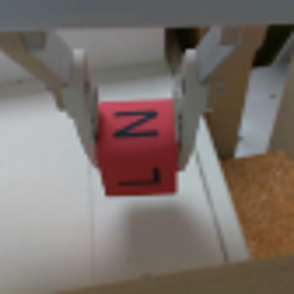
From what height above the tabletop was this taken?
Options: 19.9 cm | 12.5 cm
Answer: 19.9 cm
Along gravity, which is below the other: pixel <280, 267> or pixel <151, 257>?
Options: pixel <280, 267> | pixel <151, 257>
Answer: pixel <151, 257>
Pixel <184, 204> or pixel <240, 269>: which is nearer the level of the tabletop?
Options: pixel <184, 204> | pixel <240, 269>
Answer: pixel <184, 204>
